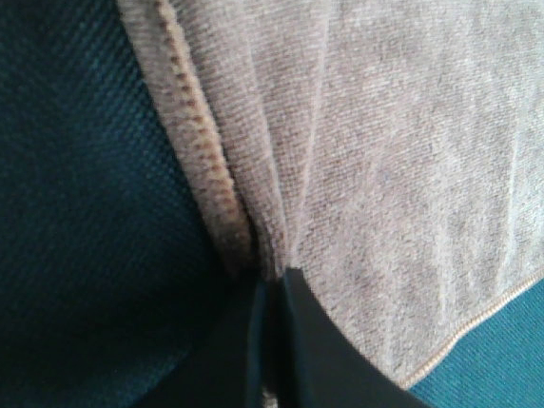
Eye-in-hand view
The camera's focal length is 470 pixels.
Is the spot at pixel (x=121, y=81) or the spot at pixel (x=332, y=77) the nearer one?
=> the spot at pixel (x=121, y=81)
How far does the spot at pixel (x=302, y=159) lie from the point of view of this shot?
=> approx. 12.8 cm
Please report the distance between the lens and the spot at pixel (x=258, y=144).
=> approx. 11.4 cm
